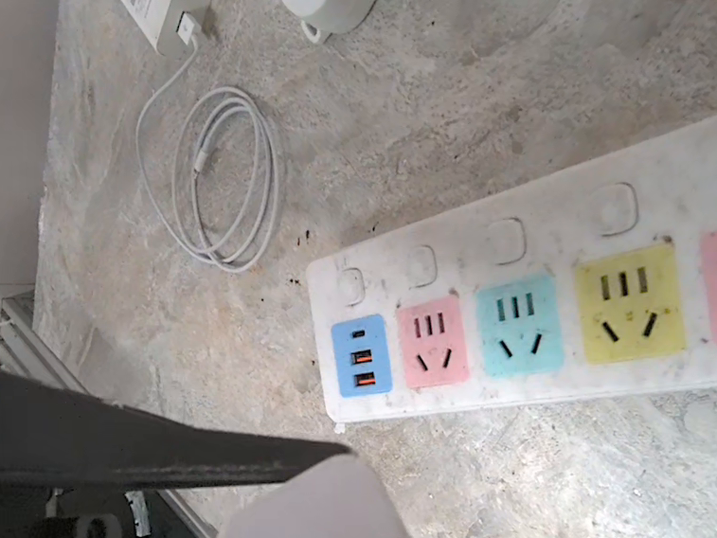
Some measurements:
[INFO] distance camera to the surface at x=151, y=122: 50.4 centimeters
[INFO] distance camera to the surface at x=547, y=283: 24.2 centimeters
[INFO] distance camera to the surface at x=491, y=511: 29.0 centimeters
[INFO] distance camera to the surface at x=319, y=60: 37.6 centimeters
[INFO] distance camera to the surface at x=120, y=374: 54.6 centimeters
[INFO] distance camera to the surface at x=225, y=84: 43.7 centimeters
